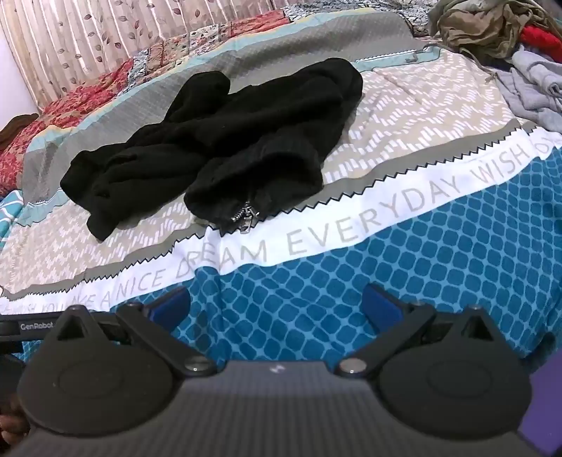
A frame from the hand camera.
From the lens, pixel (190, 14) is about 100 centimeters away.
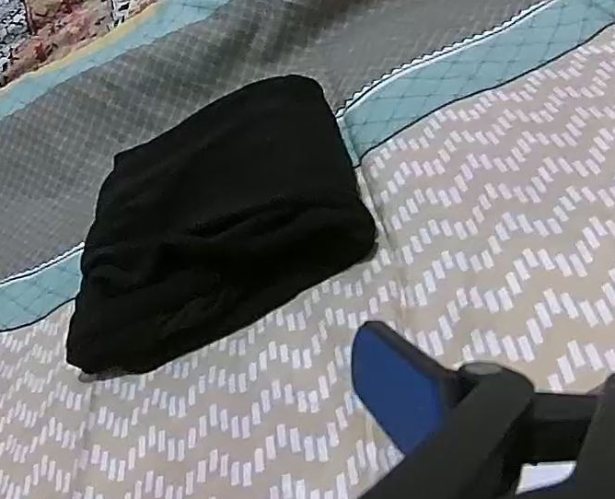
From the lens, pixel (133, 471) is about 39 centimeters away.
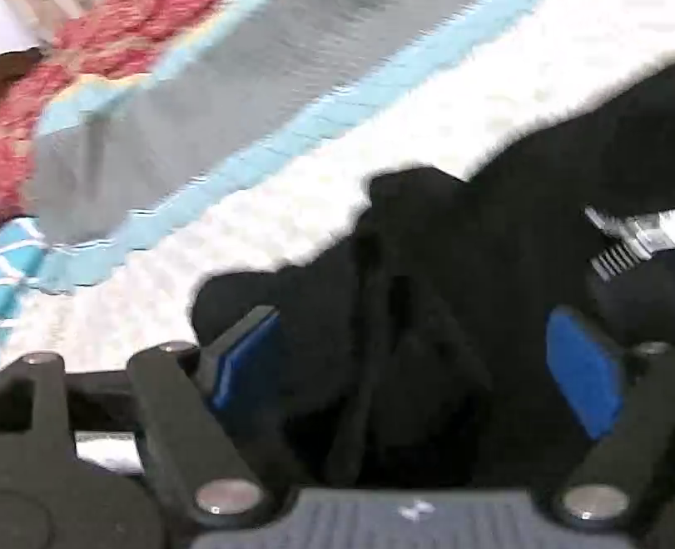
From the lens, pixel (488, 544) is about 5 centimeters away.
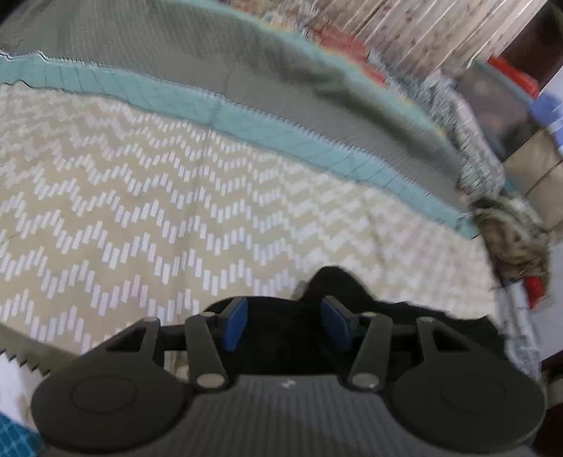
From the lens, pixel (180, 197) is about 22 centimeters away.
